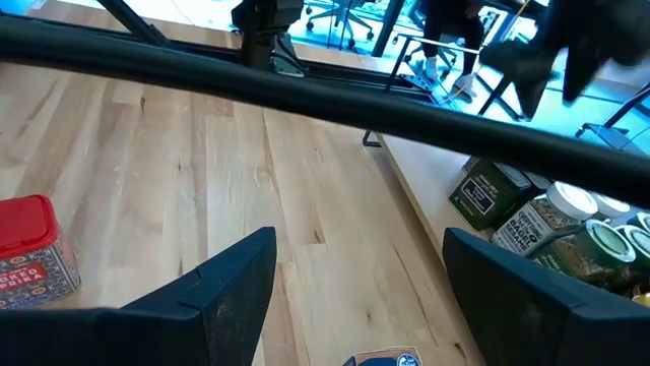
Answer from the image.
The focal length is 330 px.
hey which is further back, the surface at (301, 72) or the surface at (323, 245)
Answer in JSON.
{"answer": "surface at (301, 72)"}
Now find how far the surface at (280, 326) is from the surface at (410, 187). (Unit: centimetres) Answer in JSON.
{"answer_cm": 23.6}
The surface at (341, 73) — depth, in centimetres? Answer in JSON.
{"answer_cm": 67.4}
Quick one: the surface at (410, 187) or the surface at (78, 244), which is farther out from the camera? Answer in JSON.
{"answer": "surface at (410, 187)"}
What's nearer the camera in this picture, the surface at (280, 326) or the surface at (35, 255)? Answer in JSON.
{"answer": "surface at (35, 255)"}
